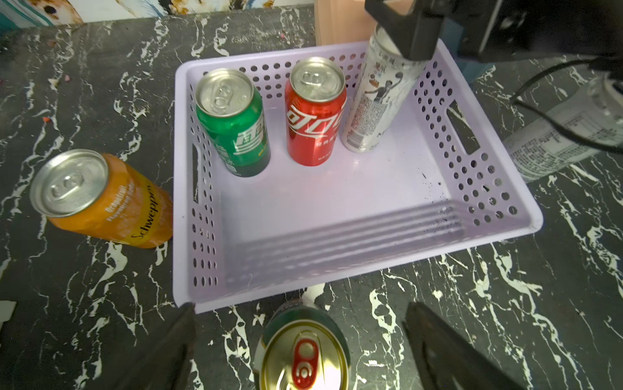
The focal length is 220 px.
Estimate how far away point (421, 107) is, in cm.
32.9
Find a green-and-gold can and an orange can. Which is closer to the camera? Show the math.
Green-and-gold can: at (301, 358), depth: about 13.4 cm
Orange can: at (94, 197), depth: about 16.5 cm
Compare the depths: 13.4 < 16.5
Answer: green-and-gold can
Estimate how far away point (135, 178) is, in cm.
19.7
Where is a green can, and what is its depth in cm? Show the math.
Location: (230, 109)
Edge pixels: (209, 137), (262, 105)
Size in the image = sqrt((262 - 209)^2 + (137 - 105)^2) = 62 px
Real size: about 5.8 cm
Depth = focal length * real size / size in the image = 220 * 5.8 / 62 = 20.6 cm
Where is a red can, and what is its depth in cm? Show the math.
Location: (314, 85)
Edge pixels: (286, 111), (343, 111)
Size in the image = 343 - 286 = 57 px
Real size: about 5.7 cm
Depth = focal length * real size / size in the image = 220 * 5.7 / 57 = 22.0 cm
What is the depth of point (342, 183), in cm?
29.9
